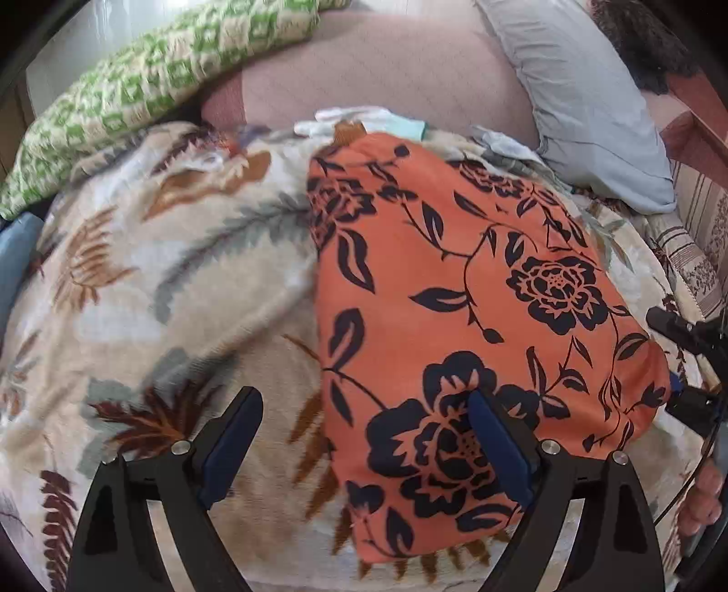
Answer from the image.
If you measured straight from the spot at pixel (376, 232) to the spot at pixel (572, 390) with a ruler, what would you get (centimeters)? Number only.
13.2
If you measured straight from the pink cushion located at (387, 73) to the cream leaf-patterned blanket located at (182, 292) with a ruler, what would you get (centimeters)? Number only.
36.7
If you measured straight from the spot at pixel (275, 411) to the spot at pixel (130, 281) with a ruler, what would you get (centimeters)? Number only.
17.8
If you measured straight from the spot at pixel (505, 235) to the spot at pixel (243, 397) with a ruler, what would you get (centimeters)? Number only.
18.0
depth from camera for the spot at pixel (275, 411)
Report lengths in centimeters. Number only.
14.8
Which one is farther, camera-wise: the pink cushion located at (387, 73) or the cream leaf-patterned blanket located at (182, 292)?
pink cushion
